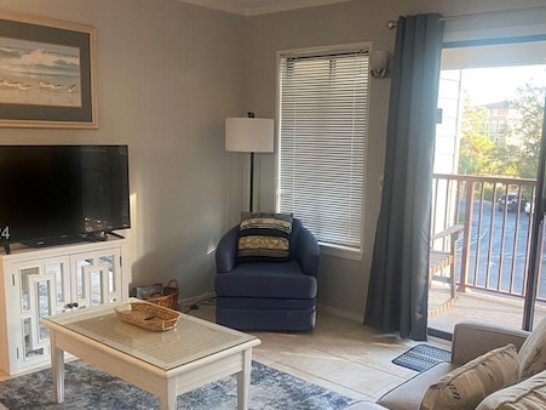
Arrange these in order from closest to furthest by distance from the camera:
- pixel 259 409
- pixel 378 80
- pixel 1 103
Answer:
pixel 259 409, pixel 1 103, pixel 378 80

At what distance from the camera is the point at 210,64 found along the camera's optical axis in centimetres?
494

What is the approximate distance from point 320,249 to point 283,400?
176 cm

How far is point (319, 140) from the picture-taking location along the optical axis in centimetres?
481

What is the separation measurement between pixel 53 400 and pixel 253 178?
8.94 feet

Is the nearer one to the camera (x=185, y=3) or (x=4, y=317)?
(x=4, y=317)

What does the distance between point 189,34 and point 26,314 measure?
8.30 ft

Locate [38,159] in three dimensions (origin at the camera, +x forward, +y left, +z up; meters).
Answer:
(3.63, 1.46, 0.28)

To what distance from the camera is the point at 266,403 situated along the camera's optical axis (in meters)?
3.10

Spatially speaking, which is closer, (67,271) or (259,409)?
(259,409)

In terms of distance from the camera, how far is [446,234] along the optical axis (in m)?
4.92

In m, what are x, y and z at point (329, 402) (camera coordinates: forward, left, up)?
(3.12, -0.32, -1.10)

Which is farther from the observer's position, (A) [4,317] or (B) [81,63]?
(B) [81,63]

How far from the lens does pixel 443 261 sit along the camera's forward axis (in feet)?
15.6

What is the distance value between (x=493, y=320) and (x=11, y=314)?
11.7 feet

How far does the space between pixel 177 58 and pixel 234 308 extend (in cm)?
205

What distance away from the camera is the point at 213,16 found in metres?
4.91

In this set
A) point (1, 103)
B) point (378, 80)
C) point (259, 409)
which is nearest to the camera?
point (259, 409)

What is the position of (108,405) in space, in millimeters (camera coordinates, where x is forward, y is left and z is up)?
(3044, 884, -1077)

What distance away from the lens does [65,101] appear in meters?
3.99

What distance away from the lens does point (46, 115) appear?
153 inches

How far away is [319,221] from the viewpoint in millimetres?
4888

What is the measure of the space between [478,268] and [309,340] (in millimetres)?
1785
